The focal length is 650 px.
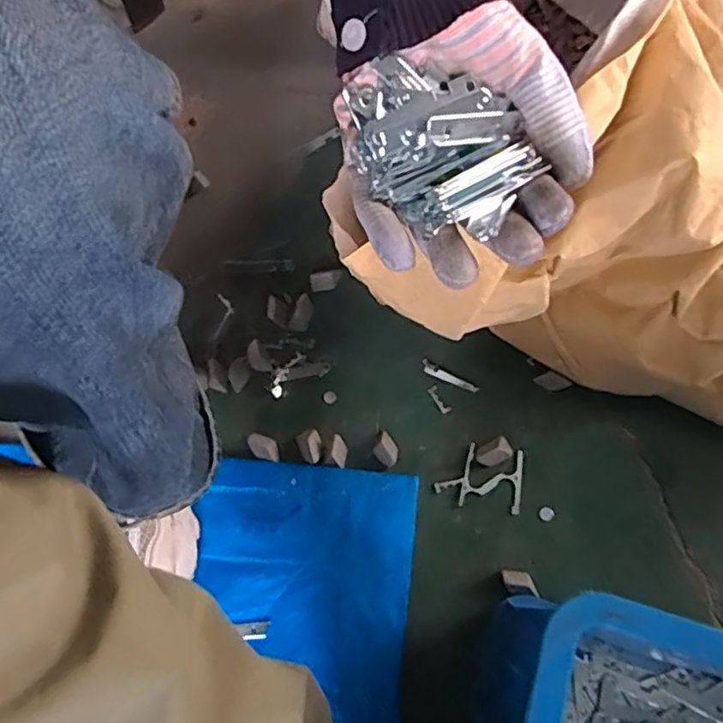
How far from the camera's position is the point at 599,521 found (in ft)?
1.744

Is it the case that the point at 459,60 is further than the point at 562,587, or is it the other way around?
the point at 562,587

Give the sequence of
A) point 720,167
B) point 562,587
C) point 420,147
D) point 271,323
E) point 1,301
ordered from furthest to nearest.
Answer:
point 271,323
point 562,587
point 720,167
point 420,147
point 1,301

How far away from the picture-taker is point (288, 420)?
0.565 meters

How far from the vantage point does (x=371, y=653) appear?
0.489m

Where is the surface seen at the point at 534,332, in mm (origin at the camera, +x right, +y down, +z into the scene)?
(145, -24, 546)

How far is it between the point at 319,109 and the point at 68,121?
1.858 feet

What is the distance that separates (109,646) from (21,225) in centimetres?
16.7

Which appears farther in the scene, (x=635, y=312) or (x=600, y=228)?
(x=635, y=312)

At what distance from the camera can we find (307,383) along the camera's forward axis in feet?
1.890

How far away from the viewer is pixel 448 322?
453mm

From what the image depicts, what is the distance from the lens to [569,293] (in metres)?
0.530

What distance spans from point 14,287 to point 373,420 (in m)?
0.425

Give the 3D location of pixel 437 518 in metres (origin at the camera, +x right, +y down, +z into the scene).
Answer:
(0.063, 0.130, 0.538)

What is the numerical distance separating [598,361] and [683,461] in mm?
113

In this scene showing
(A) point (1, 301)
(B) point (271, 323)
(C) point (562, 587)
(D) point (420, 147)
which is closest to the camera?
(A) point (1, 301)

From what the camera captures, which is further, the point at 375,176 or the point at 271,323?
the point at 271,323

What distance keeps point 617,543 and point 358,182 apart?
394 mm

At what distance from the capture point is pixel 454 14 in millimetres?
254

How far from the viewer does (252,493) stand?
1.775ft

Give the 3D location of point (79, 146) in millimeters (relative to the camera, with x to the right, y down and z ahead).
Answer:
(-64, -49, 149)

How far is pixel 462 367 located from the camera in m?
0.572

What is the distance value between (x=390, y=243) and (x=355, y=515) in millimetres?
324
